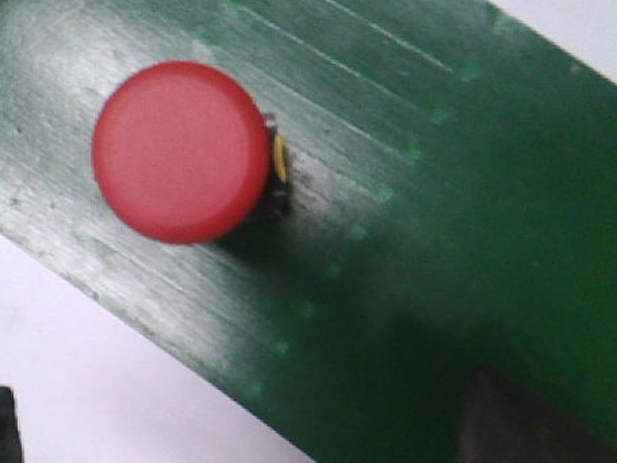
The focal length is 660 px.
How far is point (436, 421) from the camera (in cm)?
20.0
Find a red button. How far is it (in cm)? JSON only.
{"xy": [181, 149], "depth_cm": 12.1}
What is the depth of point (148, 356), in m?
0.28
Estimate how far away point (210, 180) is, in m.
0.12
